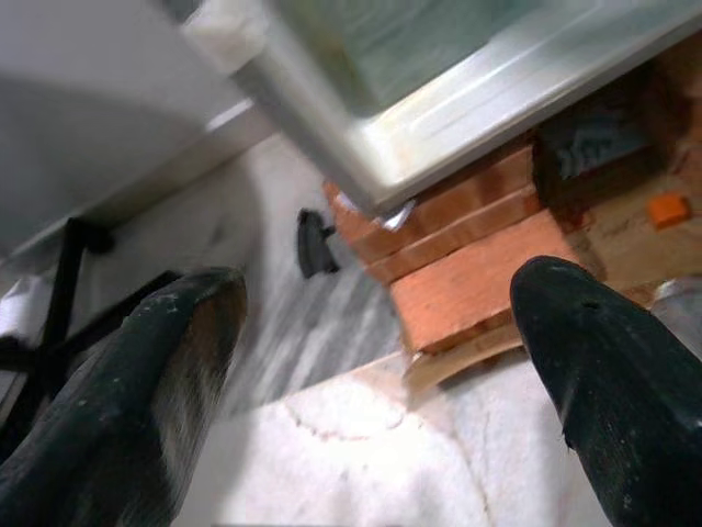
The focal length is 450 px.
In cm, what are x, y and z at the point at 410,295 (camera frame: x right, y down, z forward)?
(7.3, 3.7, 61.6)

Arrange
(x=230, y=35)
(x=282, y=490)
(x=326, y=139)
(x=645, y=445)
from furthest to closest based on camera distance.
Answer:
(x=282, y=490) → (x=326, y=139) → (x=230, y=35) → (x=645, y=445)

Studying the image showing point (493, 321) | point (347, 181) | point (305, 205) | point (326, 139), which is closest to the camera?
point (326, 139)

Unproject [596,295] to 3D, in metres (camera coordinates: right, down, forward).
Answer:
(0.041, 0.005, 0.077)

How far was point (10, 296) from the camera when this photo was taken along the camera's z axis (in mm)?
1163

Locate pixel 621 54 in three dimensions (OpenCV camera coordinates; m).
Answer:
(0.224, -0.182, 0.377)

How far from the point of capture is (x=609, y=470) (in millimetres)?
69

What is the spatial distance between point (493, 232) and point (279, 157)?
1.669 feet

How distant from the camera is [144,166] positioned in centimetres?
94.7

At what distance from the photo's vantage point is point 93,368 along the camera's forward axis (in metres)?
0.06

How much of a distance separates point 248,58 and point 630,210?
53.5cm

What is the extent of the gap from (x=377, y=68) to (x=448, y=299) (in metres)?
0.30

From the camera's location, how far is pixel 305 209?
84.9 centimetres

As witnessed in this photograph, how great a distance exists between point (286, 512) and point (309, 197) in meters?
0.54

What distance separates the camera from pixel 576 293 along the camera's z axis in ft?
0.26

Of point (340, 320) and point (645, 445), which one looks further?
point (340, 320)

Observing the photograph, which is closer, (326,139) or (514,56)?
(326,139)

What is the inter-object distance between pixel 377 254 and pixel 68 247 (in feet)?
2.81

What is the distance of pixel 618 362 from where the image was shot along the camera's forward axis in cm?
6.4

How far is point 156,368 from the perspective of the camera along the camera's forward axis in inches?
2.44

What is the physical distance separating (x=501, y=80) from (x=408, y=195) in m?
0.14

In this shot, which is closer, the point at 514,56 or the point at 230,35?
the point at 230,35

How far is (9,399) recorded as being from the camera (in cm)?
94.0
